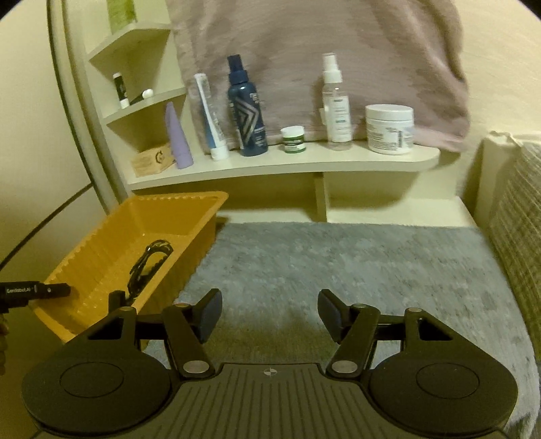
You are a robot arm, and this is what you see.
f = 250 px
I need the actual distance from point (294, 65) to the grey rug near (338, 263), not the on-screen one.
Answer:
26.3 centimetres.
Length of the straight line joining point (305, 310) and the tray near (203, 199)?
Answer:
21.0 centimetres.
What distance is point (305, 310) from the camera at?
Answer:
23.5 centimetres.
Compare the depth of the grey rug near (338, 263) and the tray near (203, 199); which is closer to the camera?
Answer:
The grey rug.
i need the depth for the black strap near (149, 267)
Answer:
30.9 centimetres.
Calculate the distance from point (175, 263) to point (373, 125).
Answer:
27.8 centimetres.
